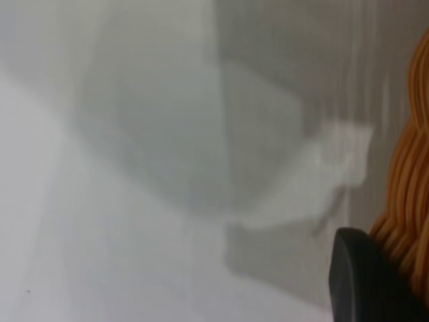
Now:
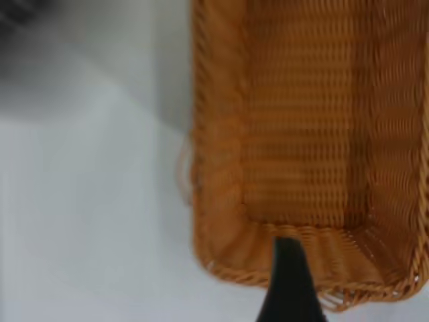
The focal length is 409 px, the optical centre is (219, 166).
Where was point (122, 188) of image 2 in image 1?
[94, 308]
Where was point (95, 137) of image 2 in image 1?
[28, 210]
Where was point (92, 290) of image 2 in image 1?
out of view
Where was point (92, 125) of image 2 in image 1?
[17, 185]
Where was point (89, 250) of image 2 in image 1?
out of view
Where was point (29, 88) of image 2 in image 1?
out of view
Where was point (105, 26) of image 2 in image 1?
out of view
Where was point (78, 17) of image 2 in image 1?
out of view
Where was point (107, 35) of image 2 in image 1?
out of view
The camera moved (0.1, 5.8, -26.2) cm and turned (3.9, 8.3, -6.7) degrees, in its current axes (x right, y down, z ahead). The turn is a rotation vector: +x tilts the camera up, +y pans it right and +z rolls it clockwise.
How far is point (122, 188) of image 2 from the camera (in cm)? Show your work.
In image 1: (94, 308)
Lens distortion: small
Without the rotation = (94, 308) rotated by (-3.9, -8.3, 6.7) degrees = (2, 329)
Disparity in y = 329 - 188 = 141 px
Pixels from centre = 329 - 166 = 163 px
Depth = (focal length × move down - pixels from centre × move ahead) / disparity = (409 × 5.8 - 163 × (-26.2)) / 141 = (2372.2 - (-4270.6)) / 141 = 6642.8 / 141 = 47.1 cm
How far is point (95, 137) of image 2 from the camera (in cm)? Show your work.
In image 1: (28, 210)
Lens distortion: small
Without the rotation = (28, 210) rotated by (-3.9, -8.3, 6.7) degrees = (-58, 215)
Disparity in x = -58 - 95 = -153 px
Pixels from centre = -58 - 219 = -277 px
Depth = (focal length × move right - pixels from centre × move ahead) / disparity = (409 × 0.1 - (-277) × (-26.2)) / (-153) = (40.9 - 7257.4) / (-153) = -7216.5 / (-153) = 47.2 cm
